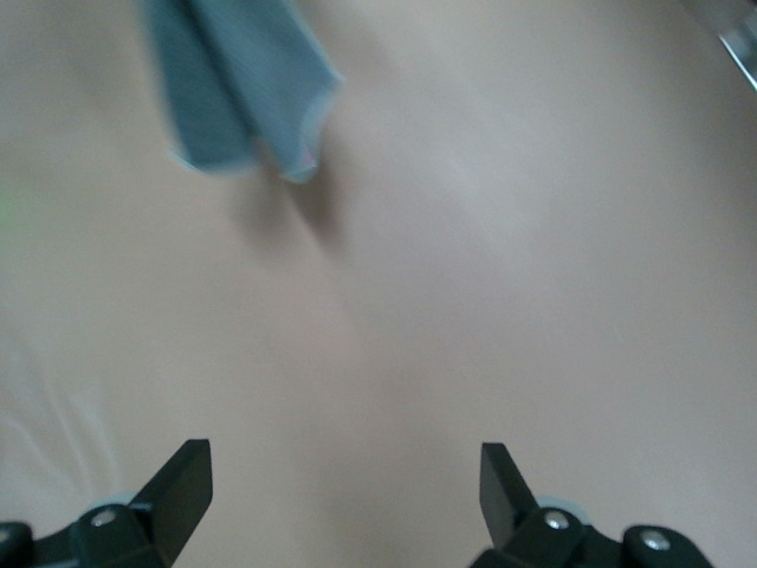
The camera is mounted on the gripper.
For the fingertips to be even with the towel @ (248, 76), the arm must advance 0.272 meters.
I need to move sideways to line up with the towel, and the move is 0.105 meters left.
